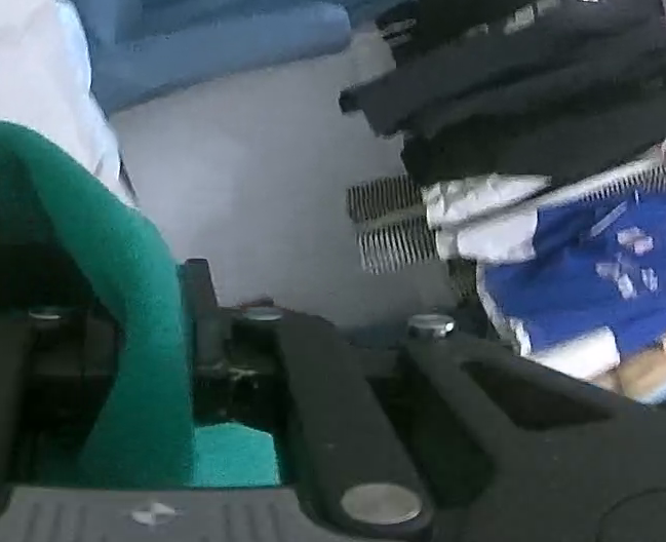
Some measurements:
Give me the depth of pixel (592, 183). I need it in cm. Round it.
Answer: 214
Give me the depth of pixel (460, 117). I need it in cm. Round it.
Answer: 169
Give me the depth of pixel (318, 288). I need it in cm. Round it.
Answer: 289
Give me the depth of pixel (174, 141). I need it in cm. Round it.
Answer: 263
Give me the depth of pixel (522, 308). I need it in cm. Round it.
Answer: 202
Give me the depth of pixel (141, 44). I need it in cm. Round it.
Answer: 176
